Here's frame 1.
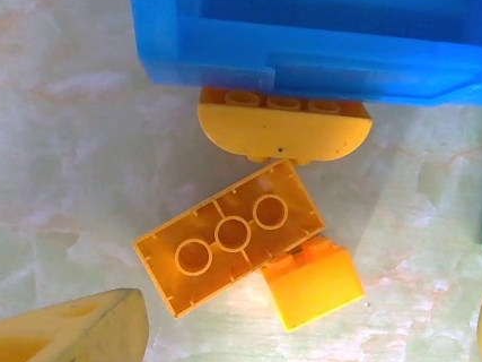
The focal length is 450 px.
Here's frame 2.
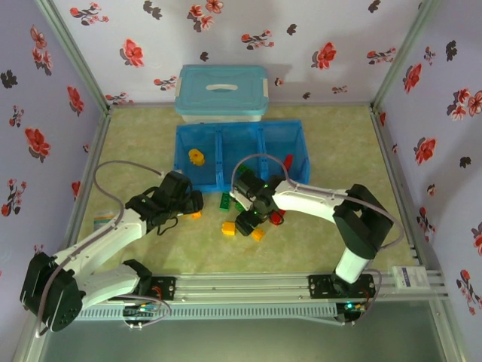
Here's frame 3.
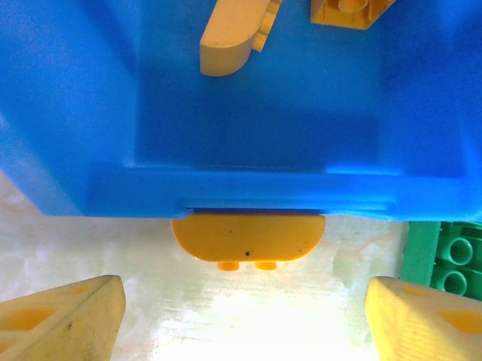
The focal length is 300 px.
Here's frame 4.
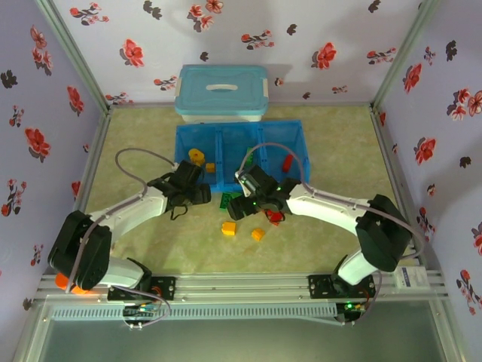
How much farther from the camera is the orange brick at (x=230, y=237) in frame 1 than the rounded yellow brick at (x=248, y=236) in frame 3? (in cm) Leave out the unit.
4.9
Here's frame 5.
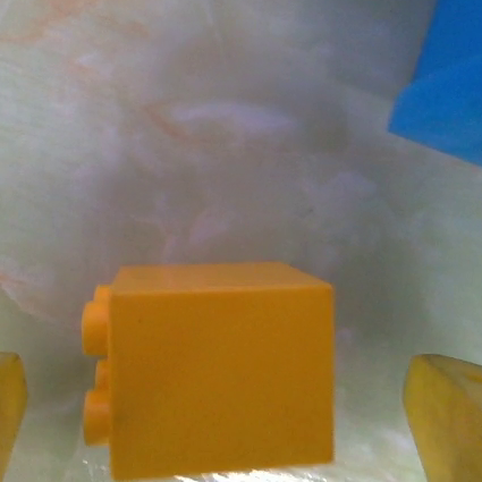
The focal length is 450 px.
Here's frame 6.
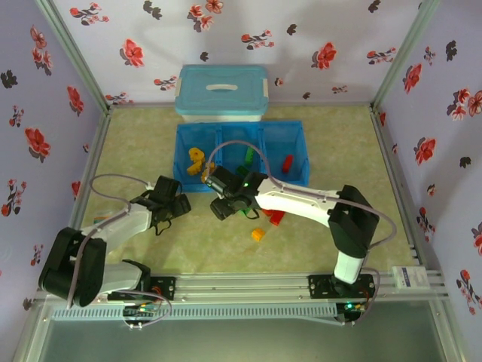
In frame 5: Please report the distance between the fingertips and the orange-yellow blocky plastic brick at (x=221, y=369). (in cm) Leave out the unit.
2.2
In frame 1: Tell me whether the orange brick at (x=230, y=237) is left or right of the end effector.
left
